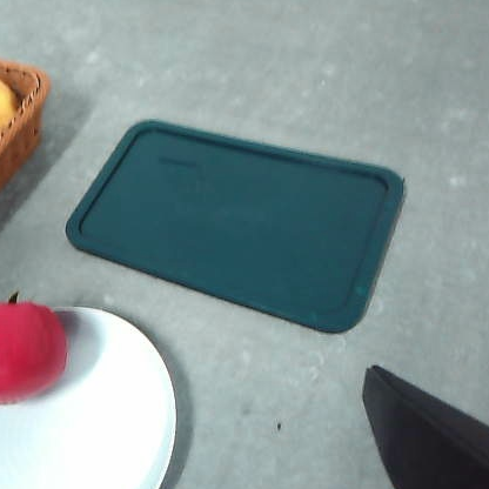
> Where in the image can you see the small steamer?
I can't tell, because I don't see any small steamer.
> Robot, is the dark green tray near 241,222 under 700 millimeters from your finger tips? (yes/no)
yes
